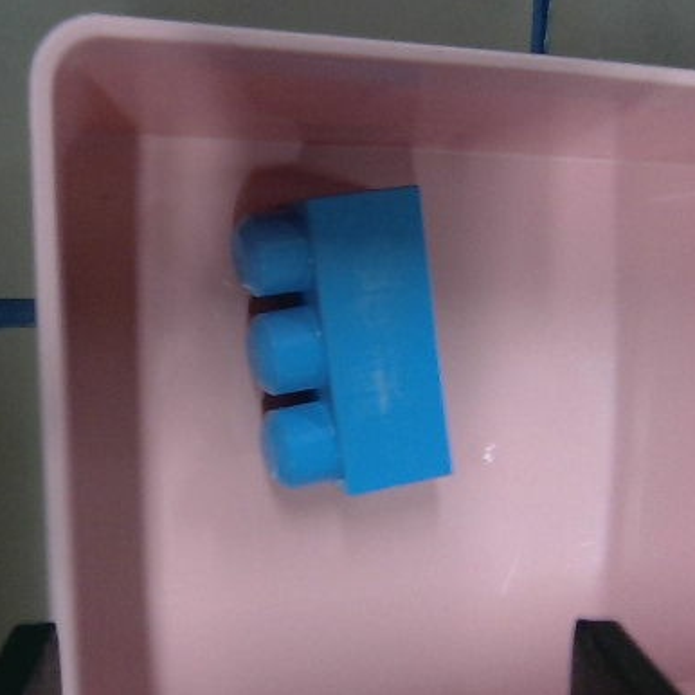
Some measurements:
| the box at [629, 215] gripper-relative location | 13cm to the right, then 8cm up, then 17cm forward |
| the blue block gripper-relative location | 2cm to the right, then 4cm up, then 10cm forward |
